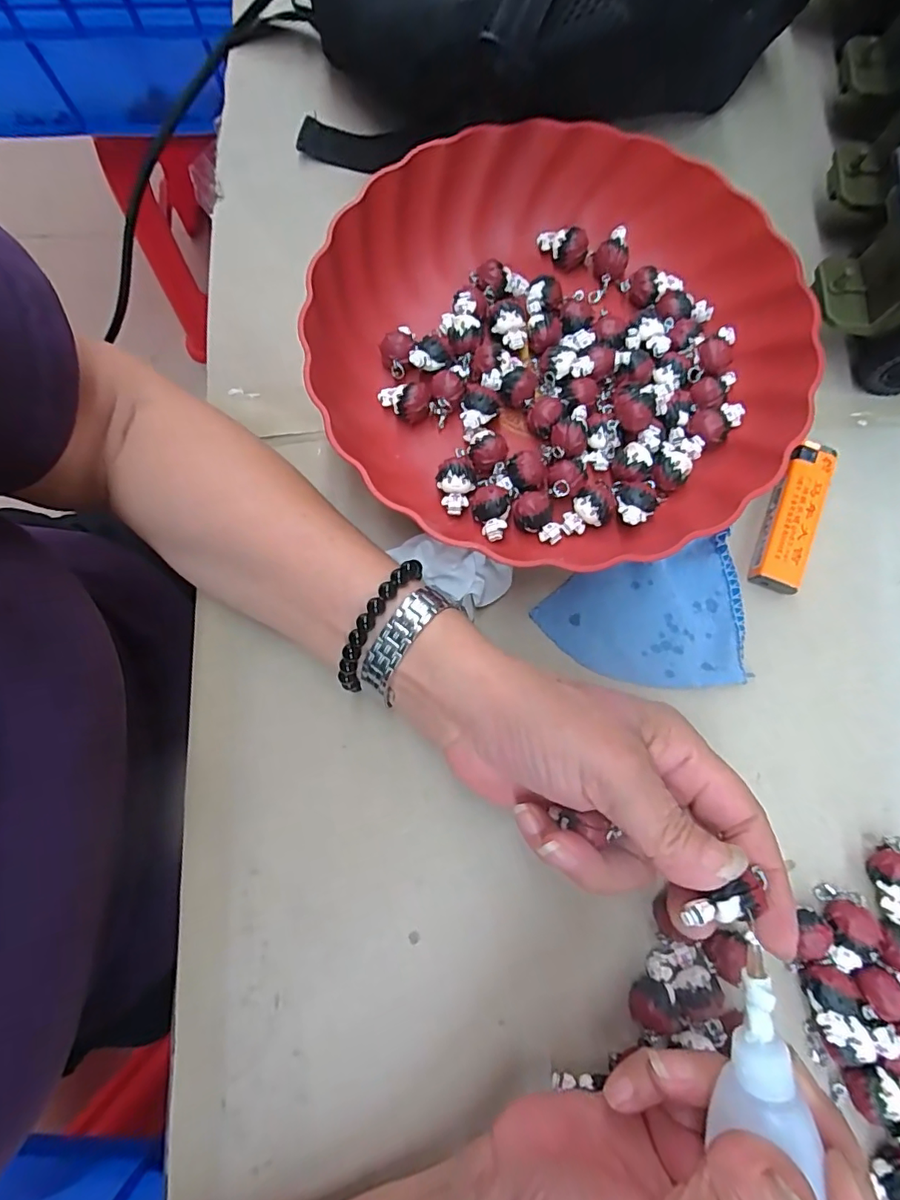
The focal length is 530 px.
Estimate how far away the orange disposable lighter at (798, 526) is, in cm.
28.0
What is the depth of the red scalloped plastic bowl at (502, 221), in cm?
27.8
